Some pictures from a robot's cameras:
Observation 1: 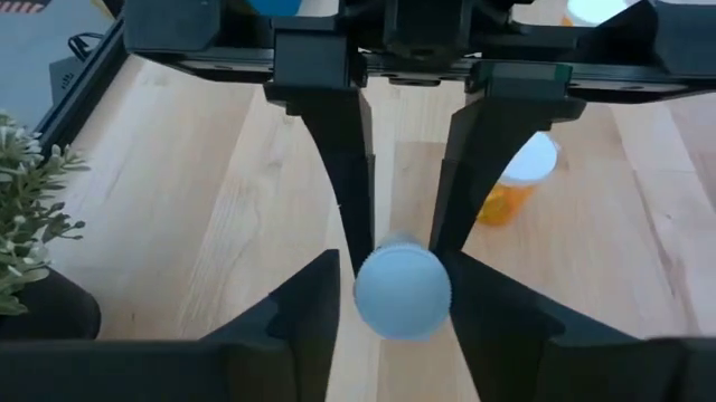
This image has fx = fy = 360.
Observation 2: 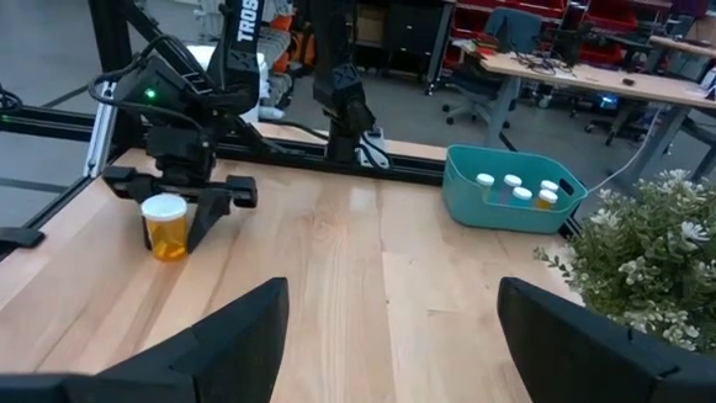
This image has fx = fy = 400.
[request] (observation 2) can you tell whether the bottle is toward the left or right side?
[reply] Right
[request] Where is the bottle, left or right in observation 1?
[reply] Right
